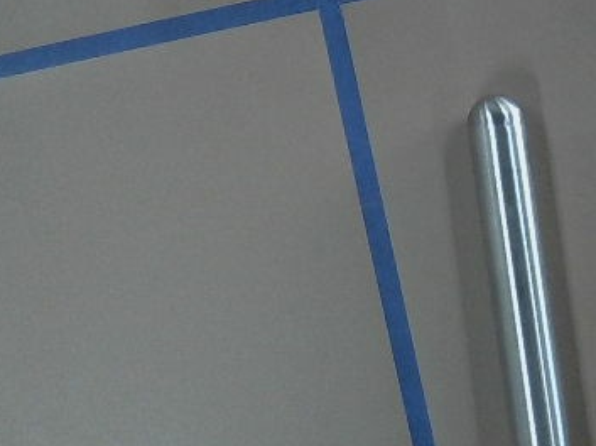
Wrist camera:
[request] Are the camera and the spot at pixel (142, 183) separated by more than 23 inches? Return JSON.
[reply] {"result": false}
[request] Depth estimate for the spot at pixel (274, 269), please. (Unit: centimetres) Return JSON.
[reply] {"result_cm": 35.4}
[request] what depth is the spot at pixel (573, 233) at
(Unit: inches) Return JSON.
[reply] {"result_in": 13.4}
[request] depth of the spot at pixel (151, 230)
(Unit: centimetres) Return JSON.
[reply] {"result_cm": 35.6}
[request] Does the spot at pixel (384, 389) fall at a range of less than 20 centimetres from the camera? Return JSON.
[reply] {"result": false}
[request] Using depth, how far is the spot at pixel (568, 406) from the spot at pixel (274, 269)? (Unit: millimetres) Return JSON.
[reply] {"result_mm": 145}
